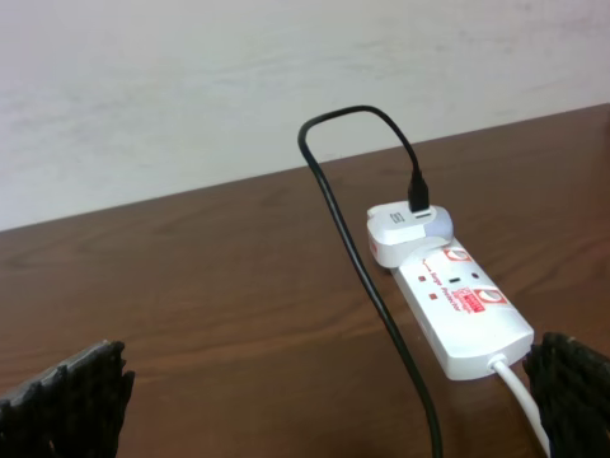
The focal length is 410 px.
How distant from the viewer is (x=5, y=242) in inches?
23.03

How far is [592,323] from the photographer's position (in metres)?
0.29

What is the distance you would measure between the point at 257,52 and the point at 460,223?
1.112 ft

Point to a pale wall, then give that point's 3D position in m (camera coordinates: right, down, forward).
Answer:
(233, 76), at (-0.096, -0.203, 0.553)

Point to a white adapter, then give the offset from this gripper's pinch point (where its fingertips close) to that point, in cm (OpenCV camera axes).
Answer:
(406, 229), offset (7.9, -3.4, 23.9)

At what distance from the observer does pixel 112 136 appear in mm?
571

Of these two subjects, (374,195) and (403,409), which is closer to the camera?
(403,409)

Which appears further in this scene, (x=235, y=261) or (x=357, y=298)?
(x=235, y=261)

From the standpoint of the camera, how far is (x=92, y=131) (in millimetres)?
564

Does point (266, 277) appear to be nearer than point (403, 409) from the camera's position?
No

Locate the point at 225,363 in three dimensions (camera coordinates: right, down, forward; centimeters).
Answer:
(-6.1, 10.3, 32.0)

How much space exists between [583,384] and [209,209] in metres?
0.52

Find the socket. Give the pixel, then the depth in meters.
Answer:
[459, 305], 0.291 meters

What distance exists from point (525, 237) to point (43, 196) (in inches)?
24.64

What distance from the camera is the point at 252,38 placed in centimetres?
53.3

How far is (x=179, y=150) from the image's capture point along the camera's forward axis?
1.946 ft

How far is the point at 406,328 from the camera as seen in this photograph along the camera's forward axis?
31.5cm

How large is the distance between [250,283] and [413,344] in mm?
169

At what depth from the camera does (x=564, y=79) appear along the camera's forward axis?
2.011 ft

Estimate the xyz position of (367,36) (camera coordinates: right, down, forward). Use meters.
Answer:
(0.085, -0.259, 0.549)
